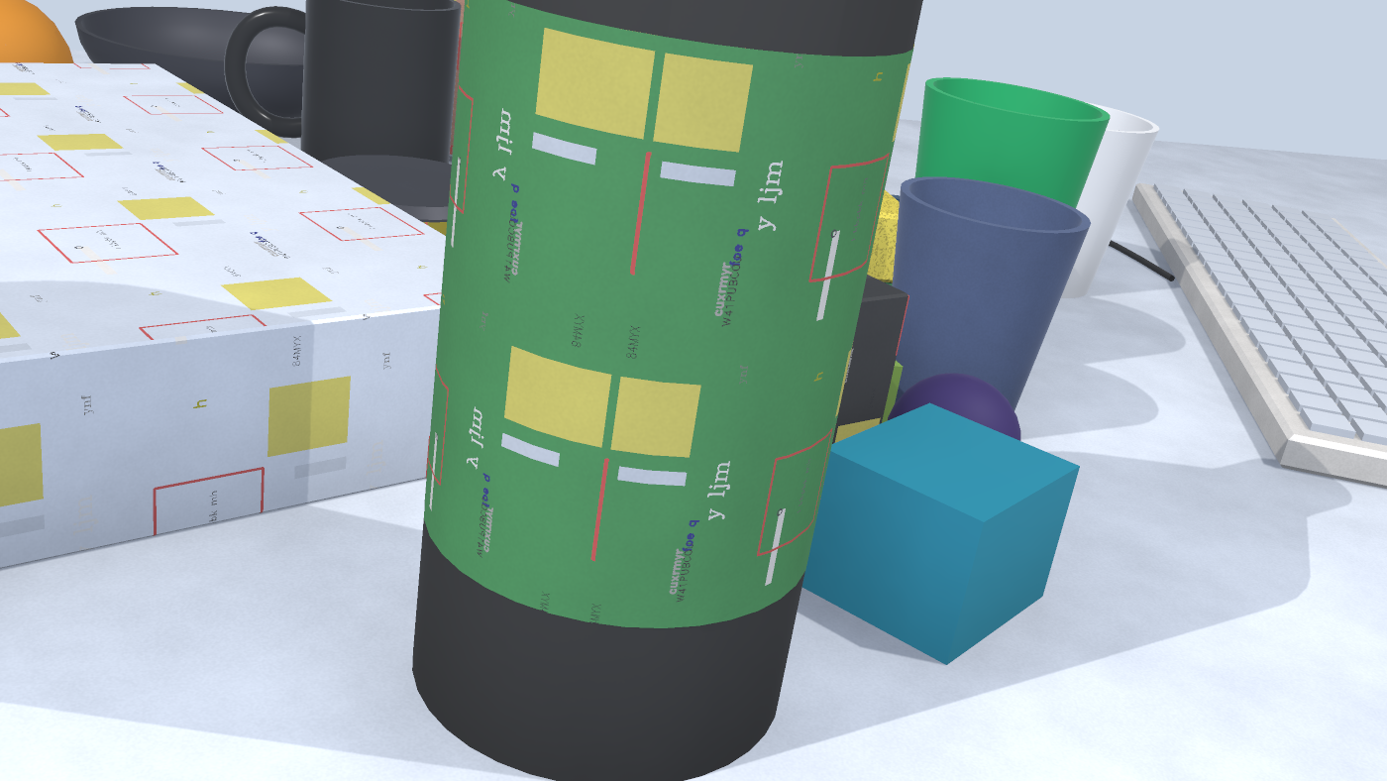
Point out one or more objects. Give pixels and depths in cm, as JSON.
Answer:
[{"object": "mug", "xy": [361, 76], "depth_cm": 63.4}, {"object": "cup", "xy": [980, 278], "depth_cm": 45.2}]

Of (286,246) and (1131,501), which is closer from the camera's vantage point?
(286,246)

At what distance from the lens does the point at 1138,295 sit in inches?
27.43

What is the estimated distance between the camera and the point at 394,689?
0.306 metres

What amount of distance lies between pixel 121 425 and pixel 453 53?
14.60 inches

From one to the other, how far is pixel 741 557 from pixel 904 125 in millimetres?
818

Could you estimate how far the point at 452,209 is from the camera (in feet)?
0.879

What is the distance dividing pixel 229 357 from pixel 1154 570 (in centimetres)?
27.6

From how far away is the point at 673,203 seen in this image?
0.237 metres

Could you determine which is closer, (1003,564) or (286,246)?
(1003,564)

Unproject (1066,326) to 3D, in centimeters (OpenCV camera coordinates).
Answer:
(17.3, -3.0, 63.0)

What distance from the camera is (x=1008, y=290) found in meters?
0.453

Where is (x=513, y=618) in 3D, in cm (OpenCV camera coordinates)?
(-3.6, 4.6, 27.4)

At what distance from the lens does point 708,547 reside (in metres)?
0.267

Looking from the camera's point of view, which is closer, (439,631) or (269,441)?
(439,631)

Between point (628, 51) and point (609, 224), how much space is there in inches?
1.19

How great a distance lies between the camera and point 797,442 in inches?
10.64

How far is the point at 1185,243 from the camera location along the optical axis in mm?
758
